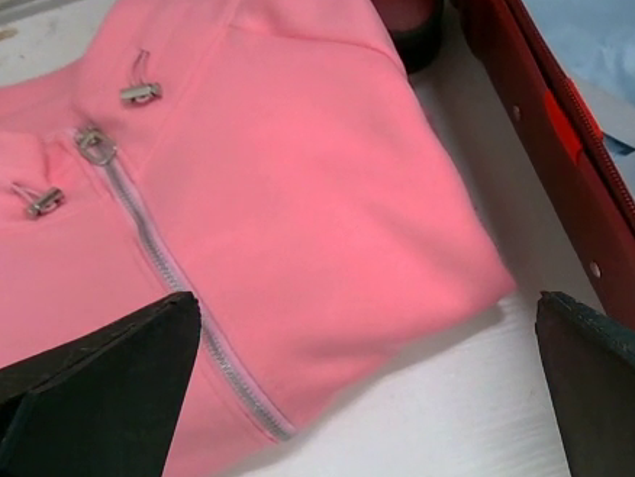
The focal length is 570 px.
Input: Suppose a light puff of air blows the pink zip jacket at (281, 174) slightly toward the camera's left. Do the pink zip jacket at (281, 174) and the luggage at (521, 58) end up further apart or closer together?
Output: further apart
Input: Which direction, left or right as seen by the camera, moves the luggage at (521, 58) horizontally farther from the pink zip jacket at (281, 174)?
Output: right
Input: Treated as a south-up map, would the luggage at (521, 58) lie to the south of the pink zip jacket at (281, 174)?
Output: yes
Input: If the image is revealed gradually from the bottom up, which of the pink zip jacket at (281, 174) or the luggage at (521, 58) appears first?
Output: the pink zip jacket
